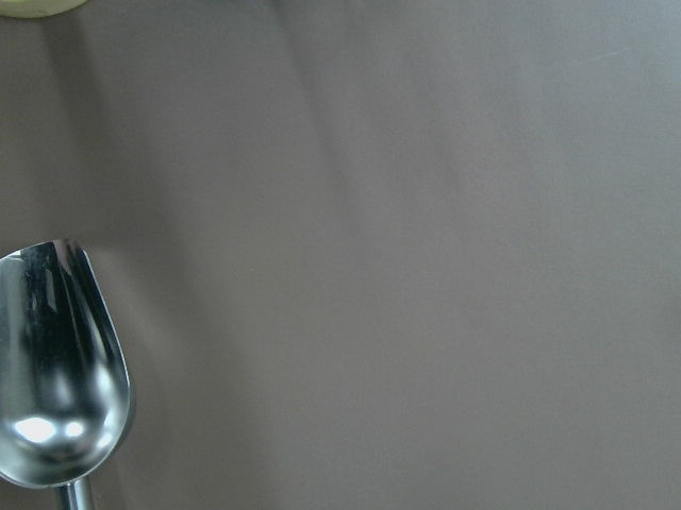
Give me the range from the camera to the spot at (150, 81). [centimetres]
That's 32.4 cm.
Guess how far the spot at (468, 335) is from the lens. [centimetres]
33.6 cm from the camera.
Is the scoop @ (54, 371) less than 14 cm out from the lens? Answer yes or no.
no
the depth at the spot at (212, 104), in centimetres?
32.5 cm.
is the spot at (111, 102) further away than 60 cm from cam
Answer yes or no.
no
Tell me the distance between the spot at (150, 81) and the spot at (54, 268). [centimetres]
Roughly 13.6 cm in a straight line.
